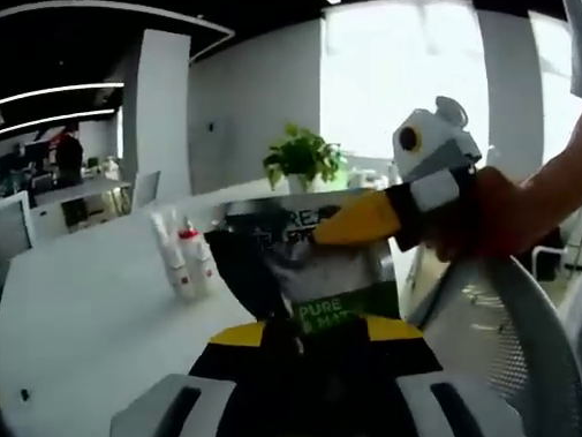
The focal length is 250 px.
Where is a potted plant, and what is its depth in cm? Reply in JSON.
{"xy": [301, 156], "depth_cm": 113.0}
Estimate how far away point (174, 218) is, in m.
0.404
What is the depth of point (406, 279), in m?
0.496
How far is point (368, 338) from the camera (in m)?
0.084
